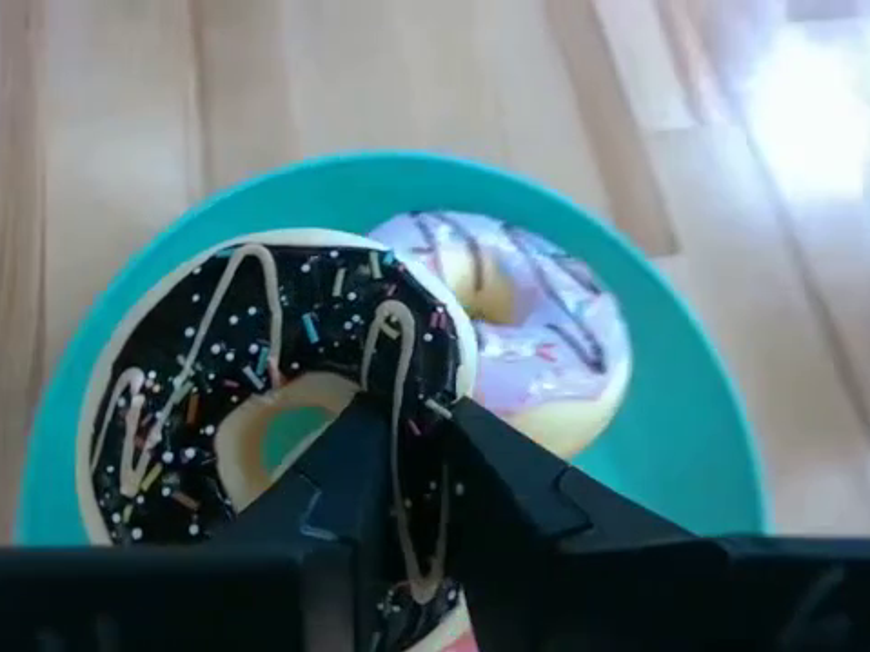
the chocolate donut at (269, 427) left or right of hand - Left.
